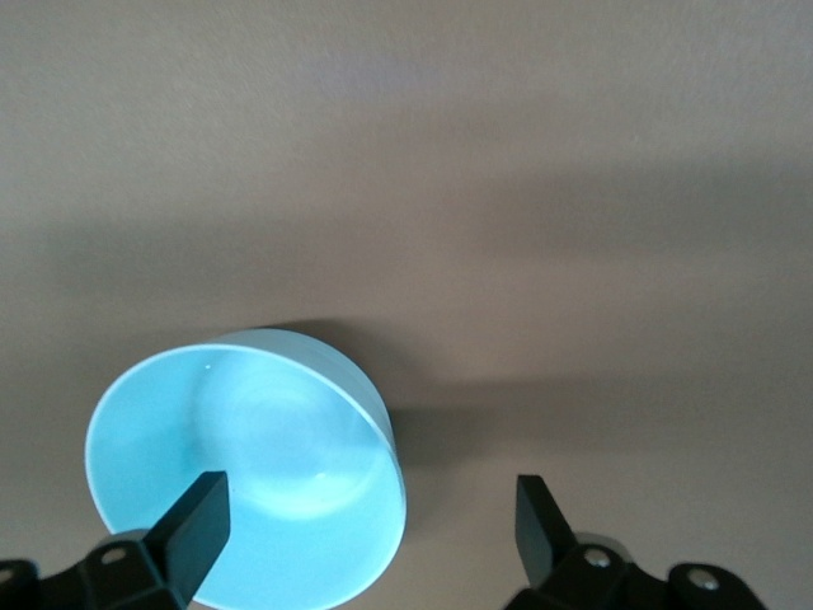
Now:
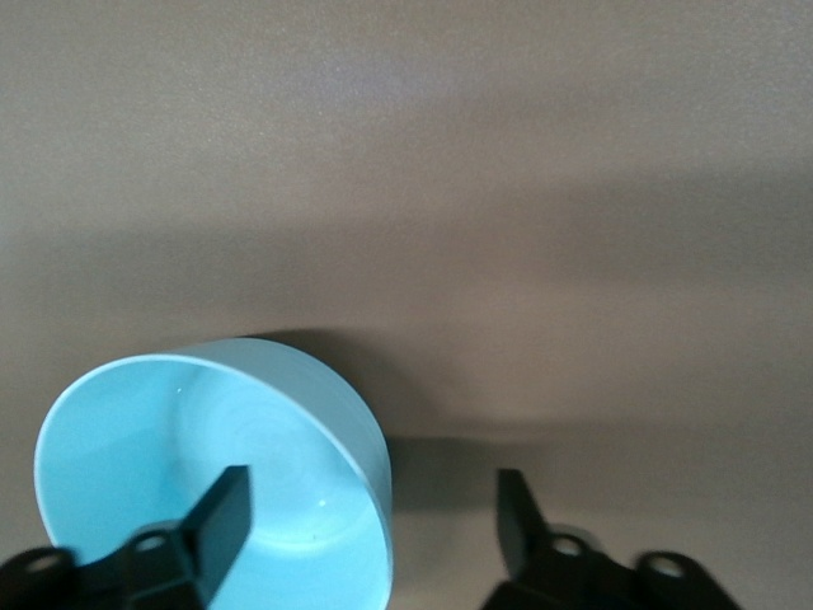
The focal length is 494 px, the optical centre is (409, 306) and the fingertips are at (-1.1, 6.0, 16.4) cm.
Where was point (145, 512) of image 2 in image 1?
[170, 487]
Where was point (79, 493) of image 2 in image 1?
[118, 475]
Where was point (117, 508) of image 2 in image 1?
[147, 485]
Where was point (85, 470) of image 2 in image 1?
[122, 454]
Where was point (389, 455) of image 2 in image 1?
[391, 424]
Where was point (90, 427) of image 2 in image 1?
[128, 415]
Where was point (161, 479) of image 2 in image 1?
[183, 457]
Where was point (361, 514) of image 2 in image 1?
[365, 475]
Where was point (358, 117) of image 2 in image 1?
[359, 111]
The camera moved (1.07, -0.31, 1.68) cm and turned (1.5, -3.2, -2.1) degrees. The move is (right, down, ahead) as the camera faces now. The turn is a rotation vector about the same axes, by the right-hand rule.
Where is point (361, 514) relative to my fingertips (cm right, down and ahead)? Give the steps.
In image 1: (365, 475)
Lens distortion: small
Without the rotation = (365, 475) rotated by (-1.5, 3.2, 2.1) degrees = (386, 488)
Shift in y = 488 - 514 = -26 px
Pixels from centre = 488 - 306 = 182 px
Depth = (focal length × move down - pixels from centre × move ahead) / shift = (494 × (-0.31) - 182 × 1.68) / (-26) = (-153.14 - 305.76) / (-26) = -458.9 / (-26) = 17.6 cm
Right of the camera = (x - centre x) × depth / focal length = (361 - 409) × 17.6 / 494 = -1.7 cm
Down from the camera = (y - centre y) × depth / focal length = (514 - 306) × 17.6 / 494 = 7.4 cm
From the fingertips = (right, down, depth) - fingertips = (-1.7, 7.4, 17.6) - (-1.1, 6.0, 16.4) = (-0.6, 1.4, 1.2) cm
Between the fingers? maybe
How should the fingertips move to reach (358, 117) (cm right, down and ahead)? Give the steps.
In image 1: (359, 111)
Lens distortion: small
Without the rotation = (359, 111) rotated by (-1.5, 3.2, 2.1) degrees = (394, 125)
Shift in x = 394 - 358 = 36 px
Pixels from centre = 394 - 409 = -15 px
Depth = (focal length × move right - pixels from centre × move ahead) / shift = (494 × 1.07 - (-15) × 1.68) / 36 = (528.58 - (-25.2)) / 36 = 553.78 / 36 = 15.4 cm
Right of the camera = (x - centre x) × depth / focal length = (358 - 409) × 15.4 / 494 = -1.6 cm
Down from the camera = (y - centre y) × depth / focal length = (117 - 306) × 15.4 / 494 = -5.9 cm
From the fingertips = (right, down, depth) - fingertips = (-1.6, -5.9, 15.4) - (-1.1, 6.0, 16.4) = (-0.5, -11.9, -1.0) cm
Between the fingers? no
